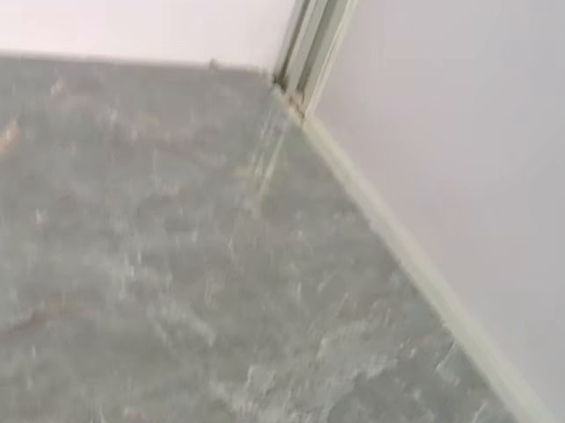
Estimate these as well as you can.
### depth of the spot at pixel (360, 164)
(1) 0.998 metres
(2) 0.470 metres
(2)

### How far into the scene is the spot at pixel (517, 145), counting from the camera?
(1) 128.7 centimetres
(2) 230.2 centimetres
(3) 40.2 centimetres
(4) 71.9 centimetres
(3)

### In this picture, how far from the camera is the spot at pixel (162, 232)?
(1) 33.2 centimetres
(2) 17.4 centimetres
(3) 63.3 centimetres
(1)

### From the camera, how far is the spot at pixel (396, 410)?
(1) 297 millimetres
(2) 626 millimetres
(1)

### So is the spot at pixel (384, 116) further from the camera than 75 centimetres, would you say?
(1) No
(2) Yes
(1)

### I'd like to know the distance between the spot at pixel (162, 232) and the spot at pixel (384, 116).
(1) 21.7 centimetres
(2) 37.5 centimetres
(1)

